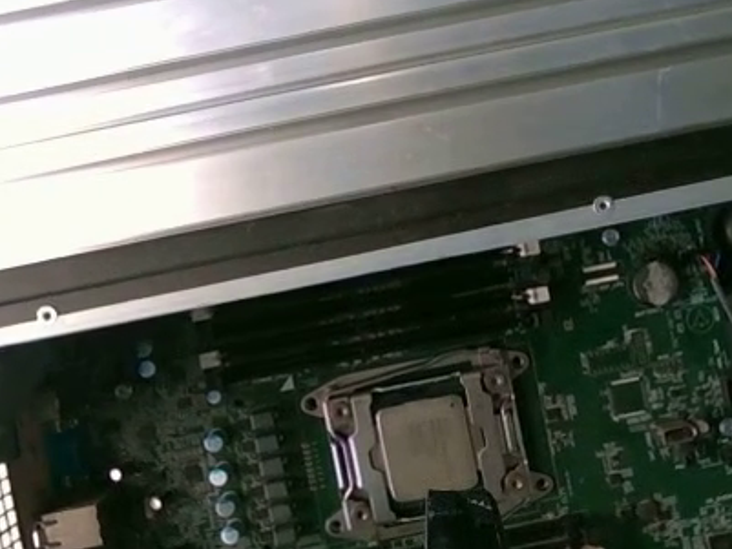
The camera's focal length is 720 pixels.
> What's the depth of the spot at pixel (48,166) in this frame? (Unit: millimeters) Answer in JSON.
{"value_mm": 353}
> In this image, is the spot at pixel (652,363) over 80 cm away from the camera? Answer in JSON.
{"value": false}
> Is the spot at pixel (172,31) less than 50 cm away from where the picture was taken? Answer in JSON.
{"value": true}
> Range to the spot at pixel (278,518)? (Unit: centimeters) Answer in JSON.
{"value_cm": 32.4}
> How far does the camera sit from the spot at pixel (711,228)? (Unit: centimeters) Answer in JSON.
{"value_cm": 32.9}
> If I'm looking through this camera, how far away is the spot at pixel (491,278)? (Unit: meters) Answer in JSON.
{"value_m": 0.318}
